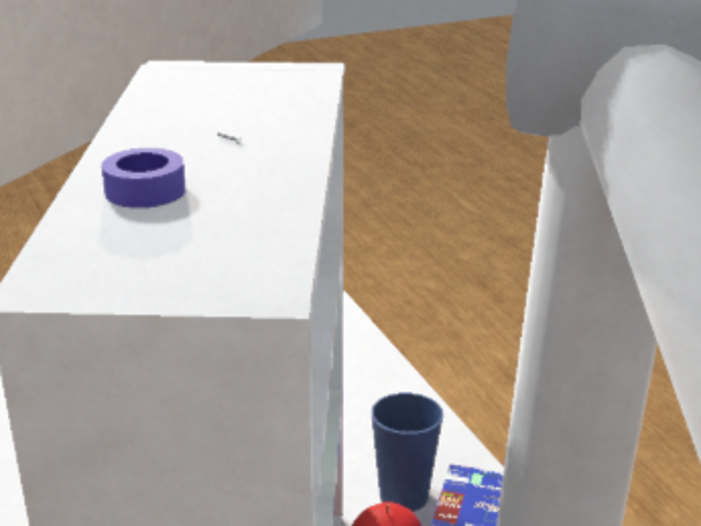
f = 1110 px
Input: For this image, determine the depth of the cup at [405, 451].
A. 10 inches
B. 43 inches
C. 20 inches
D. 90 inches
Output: B.
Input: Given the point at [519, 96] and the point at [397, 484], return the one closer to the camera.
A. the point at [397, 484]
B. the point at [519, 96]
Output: B.
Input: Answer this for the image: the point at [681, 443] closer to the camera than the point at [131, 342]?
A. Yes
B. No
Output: B.
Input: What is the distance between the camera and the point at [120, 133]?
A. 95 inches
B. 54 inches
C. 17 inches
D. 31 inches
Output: D.
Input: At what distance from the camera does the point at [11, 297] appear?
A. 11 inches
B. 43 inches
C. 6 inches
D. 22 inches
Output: D.
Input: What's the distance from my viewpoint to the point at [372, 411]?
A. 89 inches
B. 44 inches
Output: B.
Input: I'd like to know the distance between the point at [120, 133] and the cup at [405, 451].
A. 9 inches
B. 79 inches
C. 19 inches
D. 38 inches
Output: C.
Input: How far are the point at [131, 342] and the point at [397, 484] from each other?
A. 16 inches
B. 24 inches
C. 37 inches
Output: B.
